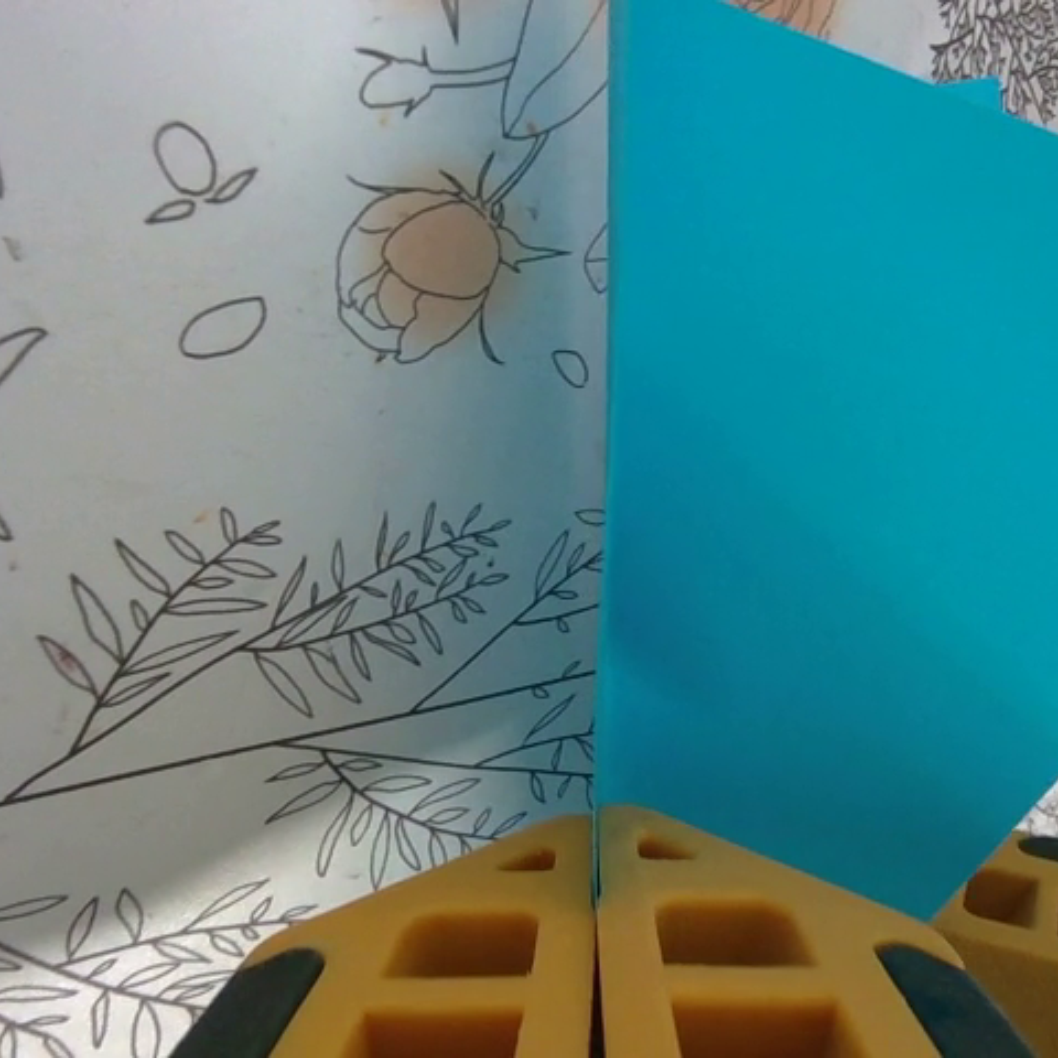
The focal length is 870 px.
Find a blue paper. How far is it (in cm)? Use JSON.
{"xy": [953, 391], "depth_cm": 9.5}
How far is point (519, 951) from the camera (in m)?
0.072
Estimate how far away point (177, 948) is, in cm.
9.1
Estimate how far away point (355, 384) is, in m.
0.087
